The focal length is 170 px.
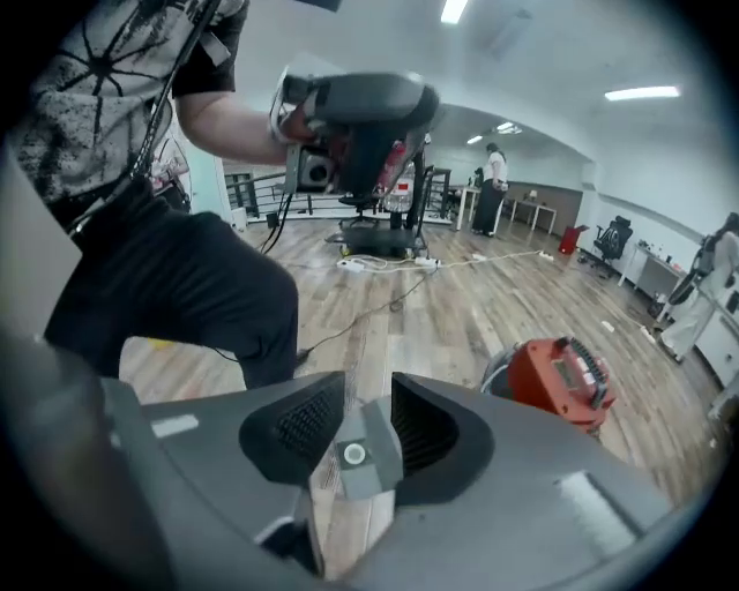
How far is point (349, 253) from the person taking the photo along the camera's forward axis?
1.585 metres

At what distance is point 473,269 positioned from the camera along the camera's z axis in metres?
1.528

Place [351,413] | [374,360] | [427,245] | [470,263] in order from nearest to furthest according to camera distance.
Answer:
[351,413] < [374,360] < [470,263] < [427,245]

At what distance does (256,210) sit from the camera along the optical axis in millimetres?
3250

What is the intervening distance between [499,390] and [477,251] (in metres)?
2.164

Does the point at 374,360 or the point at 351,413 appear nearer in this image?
the point at 351,413

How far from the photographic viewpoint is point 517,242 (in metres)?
2.686

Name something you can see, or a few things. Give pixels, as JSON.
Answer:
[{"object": "dust bag", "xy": [361, 457]}, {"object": "vacuum cleaner", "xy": [564, 379]}]

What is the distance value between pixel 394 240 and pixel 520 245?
276.6cm

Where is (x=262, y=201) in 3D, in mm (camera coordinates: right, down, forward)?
(-2380, -1915, 3262)

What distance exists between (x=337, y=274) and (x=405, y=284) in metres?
0.511

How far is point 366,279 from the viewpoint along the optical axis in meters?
1.243

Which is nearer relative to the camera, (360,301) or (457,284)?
(360,301)

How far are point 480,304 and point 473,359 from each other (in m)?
0.510

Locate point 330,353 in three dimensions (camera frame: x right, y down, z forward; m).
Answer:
(-0.169, 0.286, 0.712)

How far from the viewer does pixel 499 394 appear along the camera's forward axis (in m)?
0.258

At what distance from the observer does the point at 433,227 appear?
9.142 ft

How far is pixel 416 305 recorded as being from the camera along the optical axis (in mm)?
1032
